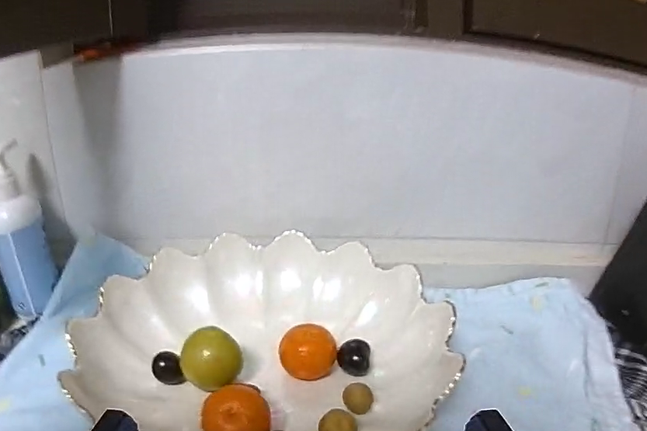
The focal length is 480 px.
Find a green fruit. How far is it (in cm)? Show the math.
Position in the image: (210, 356)
Opposite edges: (188, 381), (232, 337)
Apparent size = sqrt((232 - 188)^2 + (381 - 337)^2) = 62 px
Physical size: about 4.7 cm
Depth = focal length * physical size / apparent size = 480 * 4.7 / 62 = 36.4 cm
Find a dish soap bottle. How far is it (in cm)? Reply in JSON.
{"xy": [12, 220], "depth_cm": 38.9}
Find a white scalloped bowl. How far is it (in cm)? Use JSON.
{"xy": [248, 290], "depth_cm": 44.5}
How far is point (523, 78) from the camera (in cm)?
38.1
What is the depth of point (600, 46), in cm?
41.3
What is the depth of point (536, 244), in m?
0.47
